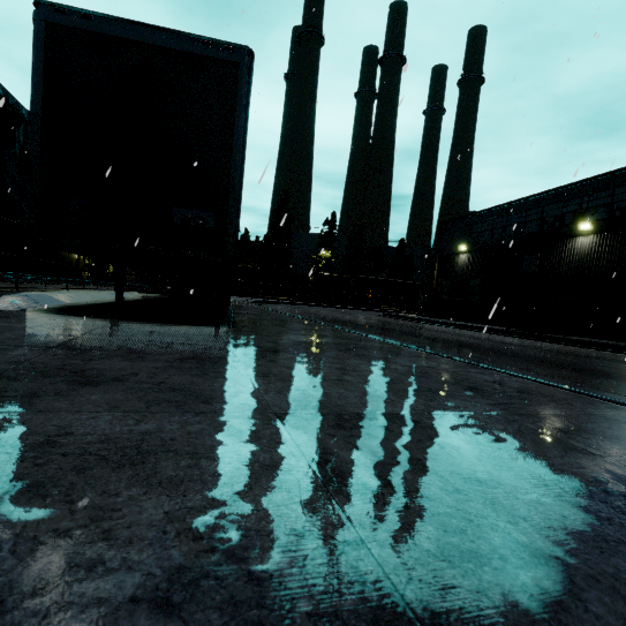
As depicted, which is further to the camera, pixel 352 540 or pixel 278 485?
pixel 278 485

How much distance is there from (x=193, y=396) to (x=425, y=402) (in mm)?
1261

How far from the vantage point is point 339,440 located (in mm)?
1353

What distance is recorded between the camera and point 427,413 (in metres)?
1.86

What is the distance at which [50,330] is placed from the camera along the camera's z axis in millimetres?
3254

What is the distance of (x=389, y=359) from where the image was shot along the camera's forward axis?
12.2ft

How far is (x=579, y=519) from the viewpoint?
3.24 feet

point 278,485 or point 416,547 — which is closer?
point 416,547

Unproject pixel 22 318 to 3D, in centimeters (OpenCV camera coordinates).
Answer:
(-314, 8, 385)

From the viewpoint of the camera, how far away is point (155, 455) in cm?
106

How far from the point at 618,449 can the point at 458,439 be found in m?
0.74

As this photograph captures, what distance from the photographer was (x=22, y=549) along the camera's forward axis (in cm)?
64

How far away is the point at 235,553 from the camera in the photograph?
2.28 ft

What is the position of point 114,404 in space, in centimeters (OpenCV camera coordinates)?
(-83, 38, 148)

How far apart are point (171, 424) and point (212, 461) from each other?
0.34m

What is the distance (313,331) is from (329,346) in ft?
5.98

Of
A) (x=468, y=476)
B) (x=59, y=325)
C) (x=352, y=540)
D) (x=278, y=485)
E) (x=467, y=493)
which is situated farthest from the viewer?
(x=59, y=325)

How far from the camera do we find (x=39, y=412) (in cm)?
130

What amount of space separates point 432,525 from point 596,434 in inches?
57.0

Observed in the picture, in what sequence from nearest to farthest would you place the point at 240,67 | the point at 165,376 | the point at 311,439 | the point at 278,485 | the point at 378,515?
1. the point at 378,515
2. the point at 278,485
3. the point at 311,439
4. the point at 165,376
5. the point at 240,67

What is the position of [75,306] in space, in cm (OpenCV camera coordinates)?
(-413, -9, 623)

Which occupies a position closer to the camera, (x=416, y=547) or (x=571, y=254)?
(x=416, y=547)

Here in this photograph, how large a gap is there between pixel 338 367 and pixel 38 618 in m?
2.50
